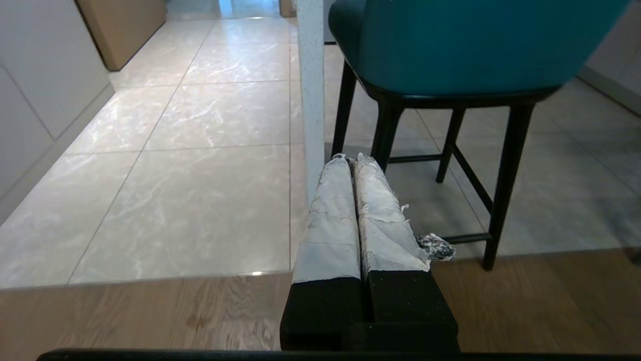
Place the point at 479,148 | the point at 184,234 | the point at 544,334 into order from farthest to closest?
the point at 479,148 > the point at 184,234 > the point at 544,334

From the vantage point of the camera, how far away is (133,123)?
145.0 cm

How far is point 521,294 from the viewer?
2.768ft

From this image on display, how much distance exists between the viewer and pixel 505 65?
0.469 meters

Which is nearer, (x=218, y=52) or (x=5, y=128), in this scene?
(x=5, y=128)

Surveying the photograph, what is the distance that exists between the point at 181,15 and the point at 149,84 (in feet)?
4.069

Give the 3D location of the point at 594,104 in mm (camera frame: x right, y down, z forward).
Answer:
(1323, -395, 1553)

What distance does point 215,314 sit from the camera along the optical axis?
80.7 cm

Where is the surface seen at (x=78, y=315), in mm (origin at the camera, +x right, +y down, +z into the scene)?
(-608, 325, 807)

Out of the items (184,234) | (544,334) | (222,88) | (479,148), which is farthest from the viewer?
(222,88)

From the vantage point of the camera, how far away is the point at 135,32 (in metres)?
2.051

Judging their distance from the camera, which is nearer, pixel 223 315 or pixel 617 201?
pixel 223 315

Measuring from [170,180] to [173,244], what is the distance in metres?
0.307

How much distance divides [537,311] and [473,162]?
592 mm

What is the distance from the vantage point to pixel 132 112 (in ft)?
5.001

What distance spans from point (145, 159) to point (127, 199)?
8.73 inches

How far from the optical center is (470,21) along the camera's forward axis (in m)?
0.413

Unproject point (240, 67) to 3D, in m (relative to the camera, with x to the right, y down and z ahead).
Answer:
(-0.474, -0.695, 1.895)

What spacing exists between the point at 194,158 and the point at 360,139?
670 mm

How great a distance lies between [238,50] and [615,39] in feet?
6.595

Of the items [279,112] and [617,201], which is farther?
[279,112]

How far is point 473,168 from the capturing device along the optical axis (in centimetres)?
121.2

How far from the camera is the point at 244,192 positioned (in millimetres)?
1124
